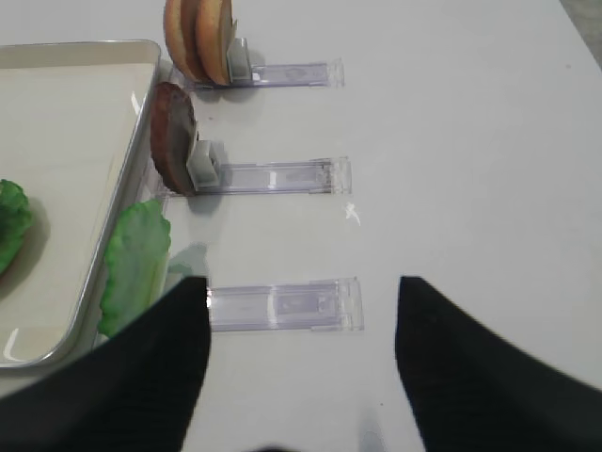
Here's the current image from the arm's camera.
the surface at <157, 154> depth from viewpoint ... 291 mm
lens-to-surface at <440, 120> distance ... 387 mm
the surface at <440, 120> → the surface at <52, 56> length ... 360 mm
